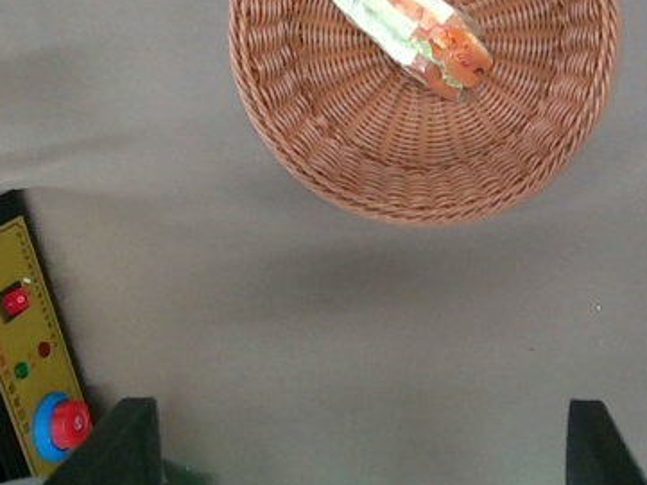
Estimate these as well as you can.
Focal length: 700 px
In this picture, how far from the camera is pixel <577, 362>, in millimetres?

~638 mm

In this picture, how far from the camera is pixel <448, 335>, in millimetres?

~649 mm

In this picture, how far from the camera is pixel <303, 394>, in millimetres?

~693 mm

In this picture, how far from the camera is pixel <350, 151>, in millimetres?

~581 mm

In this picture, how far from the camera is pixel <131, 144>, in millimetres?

~632 mm

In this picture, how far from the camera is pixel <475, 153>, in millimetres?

~569 mm

